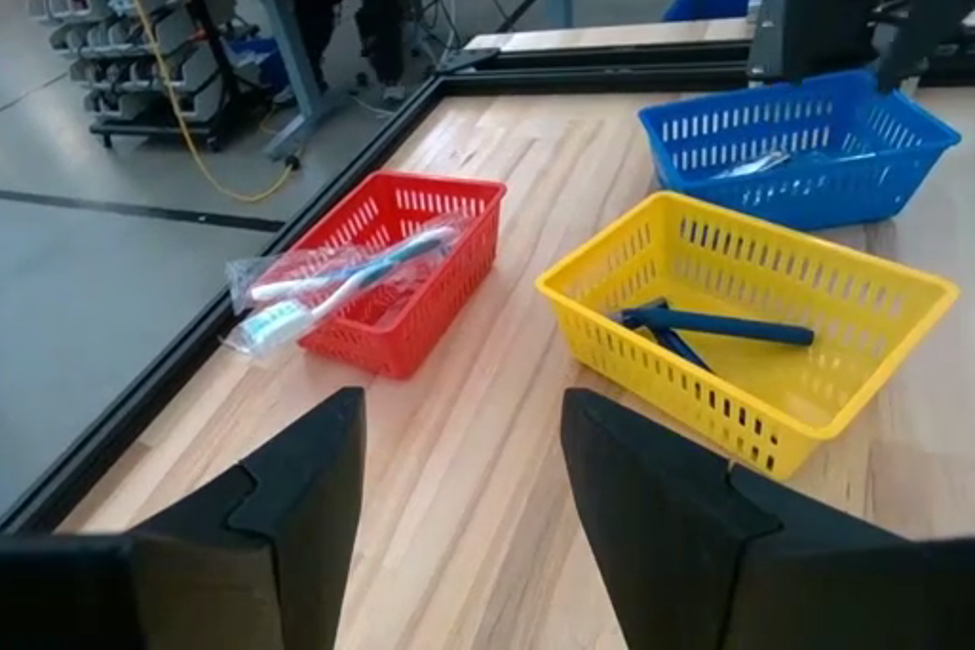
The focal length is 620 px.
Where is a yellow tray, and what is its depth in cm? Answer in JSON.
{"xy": [687, 251], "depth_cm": 36.5}
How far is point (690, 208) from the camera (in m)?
0.352
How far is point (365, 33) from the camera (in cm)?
285.2
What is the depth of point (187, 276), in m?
2.140
